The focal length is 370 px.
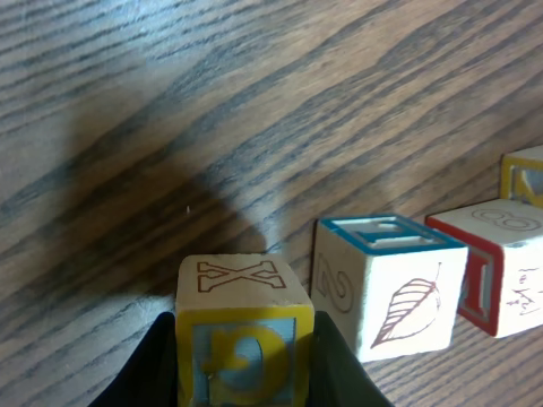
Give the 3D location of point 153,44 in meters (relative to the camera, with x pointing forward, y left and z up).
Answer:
(0.088, 0.029, 0.039)

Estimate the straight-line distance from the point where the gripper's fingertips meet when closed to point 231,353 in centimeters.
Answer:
1.5

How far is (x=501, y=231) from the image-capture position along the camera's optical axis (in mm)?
111

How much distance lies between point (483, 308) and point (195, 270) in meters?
0.085

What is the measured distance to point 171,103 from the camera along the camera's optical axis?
0.307 feet

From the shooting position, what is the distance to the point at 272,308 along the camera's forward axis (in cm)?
8.1

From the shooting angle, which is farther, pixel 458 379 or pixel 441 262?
pixel 458 379

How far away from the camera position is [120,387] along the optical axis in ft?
0.192

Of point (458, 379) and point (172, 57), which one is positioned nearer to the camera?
point (172, 57)

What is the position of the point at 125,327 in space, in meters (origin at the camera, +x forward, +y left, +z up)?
(0.105, 0.044, -0.037)

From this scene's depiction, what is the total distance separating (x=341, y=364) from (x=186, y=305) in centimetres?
3.4

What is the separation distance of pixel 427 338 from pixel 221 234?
2.46 inches

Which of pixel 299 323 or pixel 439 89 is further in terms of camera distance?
pixel 439 89

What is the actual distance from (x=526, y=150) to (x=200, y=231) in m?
0.113

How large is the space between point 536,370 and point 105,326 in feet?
0.600

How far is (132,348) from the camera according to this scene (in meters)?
0.108

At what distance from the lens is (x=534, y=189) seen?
12.3 centimetres

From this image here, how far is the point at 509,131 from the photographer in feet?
0.430

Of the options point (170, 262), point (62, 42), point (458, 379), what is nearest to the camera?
point (62, 42)

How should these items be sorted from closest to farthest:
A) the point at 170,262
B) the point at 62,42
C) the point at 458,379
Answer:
the point at 62,42
the point at 170,262
the point at 458,379

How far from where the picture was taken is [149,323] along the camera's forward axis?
4.24 inches

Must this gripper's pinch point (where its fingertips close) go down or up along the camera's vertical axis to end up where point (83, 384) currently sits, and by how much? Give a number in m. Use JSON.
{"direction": "down", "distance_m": 0.021}

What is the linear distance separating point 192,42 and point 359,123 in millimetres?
53

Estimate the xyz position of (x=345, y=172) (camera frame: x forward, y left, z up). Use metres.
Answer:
(0.115, -0.022, 0.009)

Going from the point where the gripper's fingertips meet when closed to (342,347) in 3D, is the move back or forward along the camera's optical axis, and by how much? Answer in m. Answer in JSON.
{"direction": "back", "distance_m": 0.020}

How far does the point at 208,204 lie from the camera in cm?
10.4

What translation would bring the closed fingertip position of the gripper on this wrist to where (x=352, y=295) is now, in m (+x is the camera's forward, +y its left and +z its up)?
(0.002, -0.030, 0.010)
